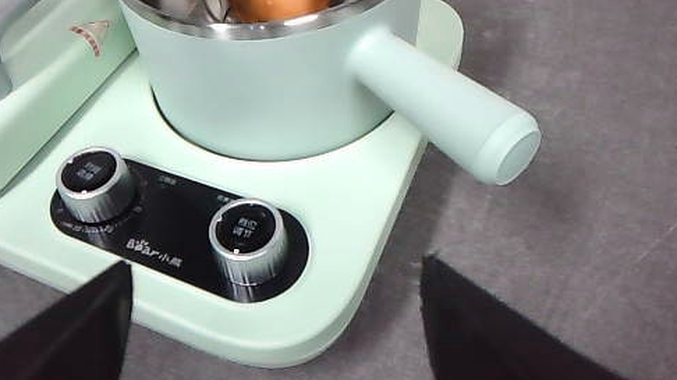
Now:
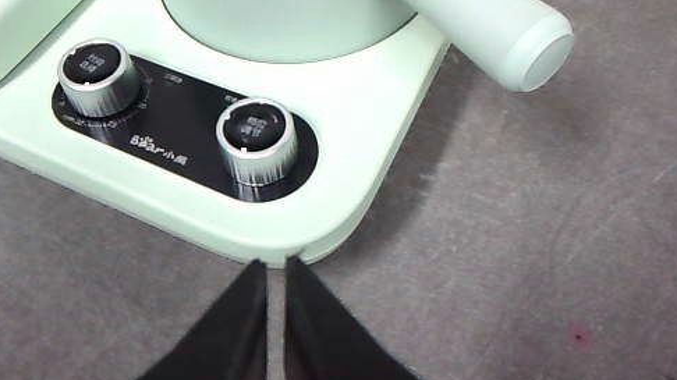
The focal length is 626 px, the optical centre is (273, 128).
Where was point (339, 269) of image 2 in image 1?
[336, 364]
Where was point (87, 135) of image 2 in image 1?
[84, 241]
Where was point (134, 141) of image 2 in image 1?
[130, 245]
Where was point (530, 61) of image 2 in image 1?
[500, 159]
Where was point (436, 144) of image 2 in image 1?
[425, 231]
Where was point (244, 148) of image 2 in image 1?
[236, 249]
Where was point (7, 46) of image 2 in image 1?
[8, 156]
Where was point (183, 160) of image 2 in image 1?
[177, 262]
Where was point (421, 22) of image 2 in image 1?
[400, 118]
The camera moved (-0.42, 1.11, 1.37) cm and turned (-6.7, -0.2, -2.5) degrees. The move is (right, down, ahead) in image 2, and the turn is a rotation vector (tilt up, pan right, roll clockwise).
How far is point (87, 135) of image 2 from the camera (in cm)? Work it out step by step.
Same point in image 1: (84, 241)
Lens distortion: small
With the camera's turn undone = (84, 241) rotated by (6.7, 0.2, 2.5) degrees = (86, 158)
Parallax in y = 158 - 135 = 23 px
Pixels from centre = 158 - 128 = 30 px
Depth = (focal length * move down - pixels from centre * move ahead) / parallax = (626 * 1.11 - 30 * 1.37) / 23 = (694.86 - 41.1) / 23 = 653.76 / 23 = 28.4 cm
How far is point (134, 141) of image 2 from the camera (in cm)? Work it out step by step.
Same point in image 1: (130, 245)
Lens distortion: small
With the camera's turn undone = (130, 245) rotated by (6.7, 0.2, 2.5) degrees = (131, 164)
Parallax in y = 164 - 141 = 23 px
Pixels from centre = 164 - 128 = 36 px
Depth = (focal length * move down - pixels from centre * move ahead) / parallax = (626 * 1.11 - 36 * 1.37) / 23 = (694.86 - 49.32) / 23 = 645.54 / 23 = 28.1 cm
